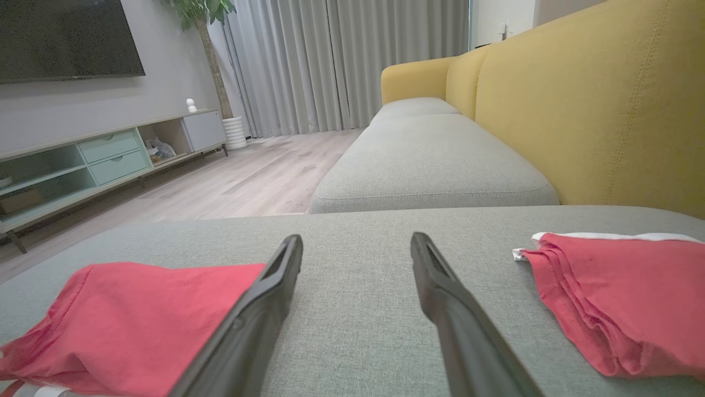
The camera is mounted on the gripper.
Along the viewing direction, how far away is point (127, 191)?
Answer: In this image, the depth of point (127, 191) is roughly 218.0 centimeters.
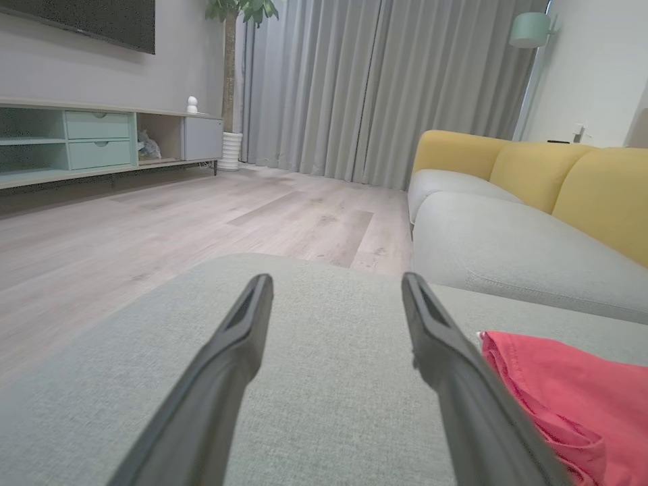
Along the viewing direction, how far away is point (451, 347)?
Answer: In this image, the depth of point (451, 347) is roughly 7.2 centimeters.
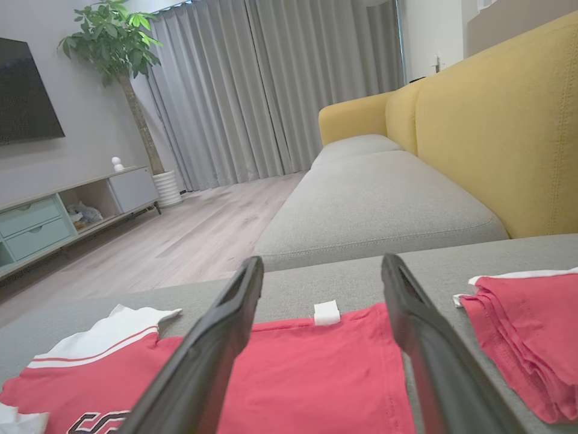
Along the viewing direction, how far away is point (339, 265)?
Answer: In this image, the depth of point (339, 265) is roughly 44.3 centimeters.
